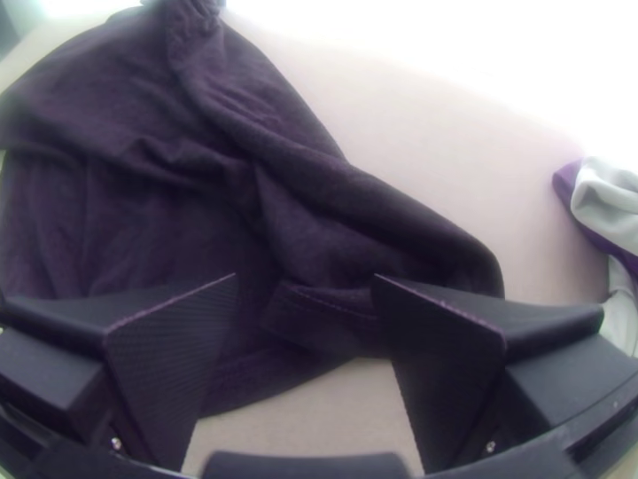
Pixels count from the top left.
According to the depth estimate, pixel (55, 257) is 157 millimeters from the camera.
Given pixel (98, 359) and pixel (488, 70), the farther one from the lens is pixel (488, 70).
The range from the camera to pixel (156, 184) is 170 millimeters.
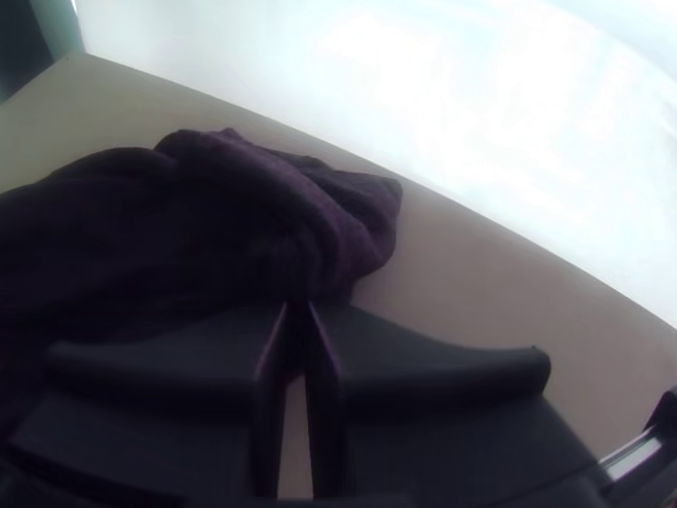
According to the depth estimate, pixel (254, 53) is 428 millimeters from the camera.
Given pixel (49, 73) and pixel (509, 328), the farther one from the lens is pixel (49, 73).
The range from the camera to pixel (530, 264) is 240 millimeters.
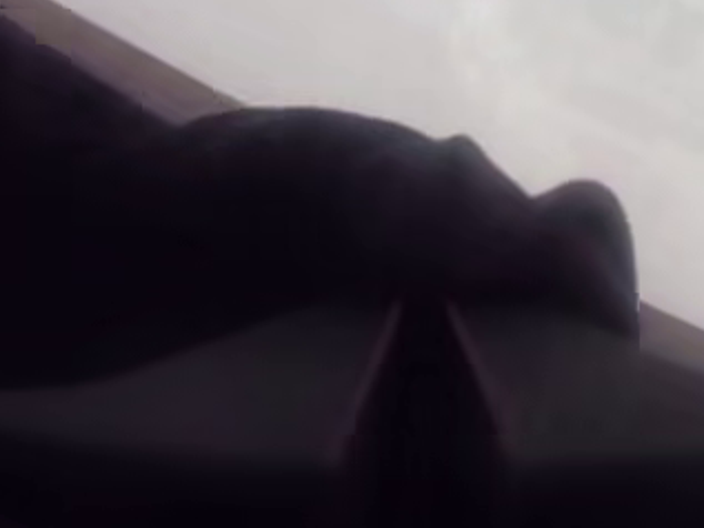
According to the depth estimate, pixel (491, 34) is 326 millimeters from the camera.
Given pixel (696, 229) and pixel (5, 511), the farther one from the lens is pixel (696, 229).
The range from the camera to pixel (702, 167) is 279 millimeters.
